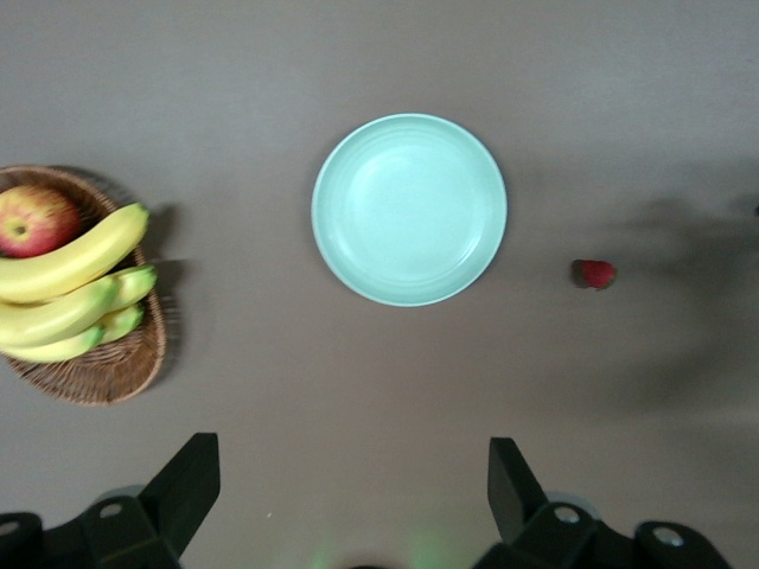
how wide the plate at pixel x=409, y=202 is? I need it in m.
0.20
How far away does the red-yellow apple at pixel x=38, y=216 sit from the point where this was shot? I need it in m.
0.44
